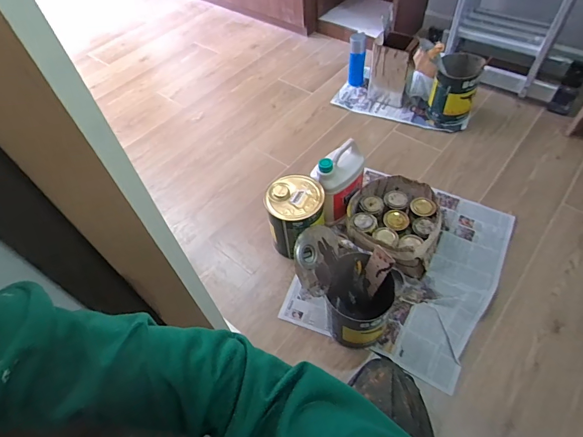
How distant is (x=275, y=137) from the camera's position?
148.0cm

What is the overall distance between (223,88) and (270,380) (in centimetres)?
162.1

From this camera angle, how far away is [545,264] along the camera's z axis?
1.059m

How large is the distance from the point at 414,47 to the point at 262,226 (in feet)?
2.738

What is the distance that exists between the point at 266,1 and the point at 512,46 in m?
1.240

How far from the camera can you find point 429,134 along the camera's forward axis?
1.411 m

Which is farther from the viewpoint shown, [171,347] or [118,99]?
[118,99]

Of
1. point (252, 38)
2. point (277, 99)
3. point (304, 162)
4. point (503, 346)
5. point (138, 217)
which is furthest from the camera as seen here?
point (252, 38)

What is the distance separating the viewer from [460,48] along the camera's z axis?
5.574ft

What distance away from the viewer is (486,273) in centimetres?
104.9

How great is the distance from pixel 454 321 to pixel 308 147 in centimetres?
81.1

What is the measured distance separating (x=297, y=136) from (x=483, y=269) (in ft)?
2.740

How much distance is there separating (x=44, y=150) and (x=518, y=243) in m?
1.207

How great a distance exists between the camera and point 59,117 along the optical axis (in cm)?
29.6

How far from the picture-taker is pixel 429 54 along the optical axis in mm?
1254

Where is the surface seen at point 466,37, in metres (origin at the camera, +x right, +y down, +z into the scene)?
(0.788, -0.815, 1.644)

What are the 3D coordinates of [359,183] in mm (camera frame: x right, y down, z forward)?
(211, -110, 1133)

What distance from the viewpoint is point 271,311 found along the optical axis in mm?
1021

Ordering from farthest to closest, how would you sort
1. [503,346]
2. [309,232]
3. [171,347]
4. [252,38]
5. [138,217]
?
[252,38]
[503,346]
[309,232]
[138,217]
[171,347]

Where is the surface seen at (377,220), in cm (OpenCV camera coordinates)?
(25.5, 0.5, 108.6)

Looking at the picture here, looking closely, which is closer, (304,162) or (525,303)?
(525,303)

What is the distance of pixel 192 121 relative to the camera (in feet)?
5.126

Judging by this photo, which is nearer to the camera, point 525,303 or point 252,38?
point 525,303
